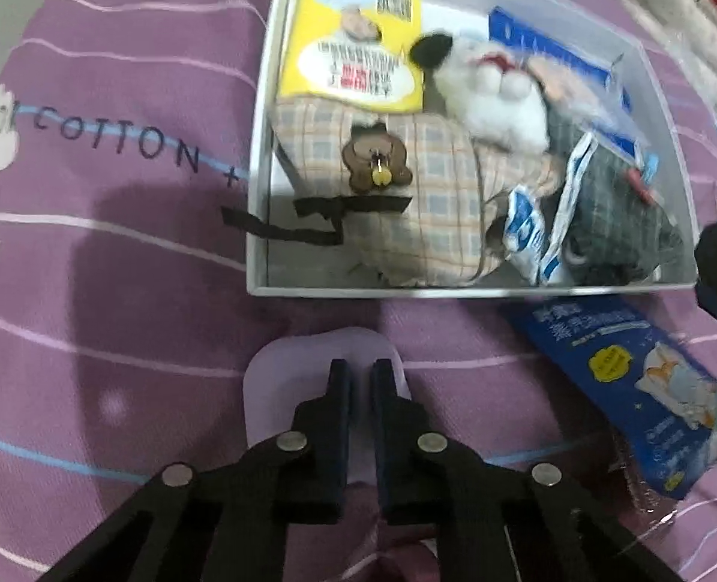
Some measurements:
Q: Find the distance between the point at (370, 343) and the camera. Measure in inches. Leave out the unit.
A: 5.1
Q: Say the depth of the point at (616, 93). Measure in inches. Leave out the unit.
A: 7.9
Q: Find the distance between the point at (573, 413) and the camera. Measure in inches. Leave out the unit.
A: 5.4
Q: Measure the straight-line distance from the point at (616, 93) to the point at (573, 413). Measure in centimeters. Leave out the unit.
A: 23.7
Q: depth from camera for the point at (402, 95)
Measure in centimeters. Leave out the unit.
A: 15.1
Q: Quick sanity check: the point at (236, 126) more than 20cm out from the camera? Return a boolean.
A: false
